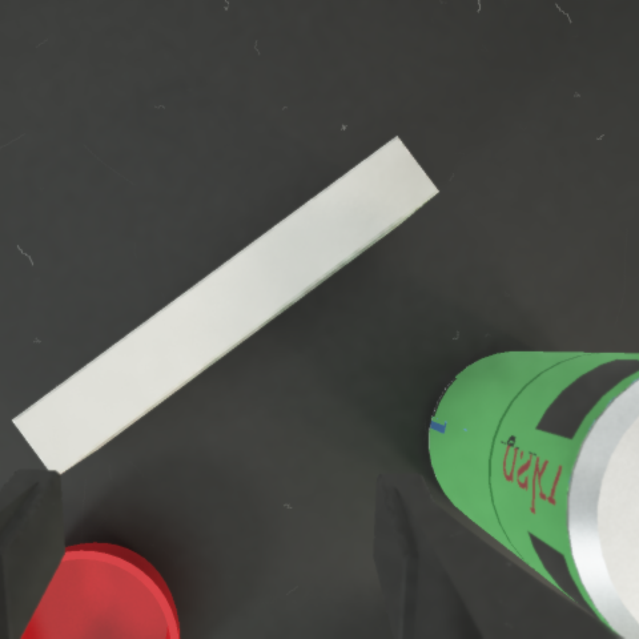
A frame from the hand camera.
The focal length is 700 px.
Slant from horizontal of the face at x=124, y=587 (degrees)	0°
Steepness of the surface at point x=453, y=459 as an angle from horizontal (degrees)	90°
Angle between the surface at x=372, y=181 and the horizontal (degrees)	0°
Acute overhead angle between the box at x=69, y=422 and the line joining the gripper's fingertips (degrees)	37°
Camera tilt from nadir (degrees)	6°
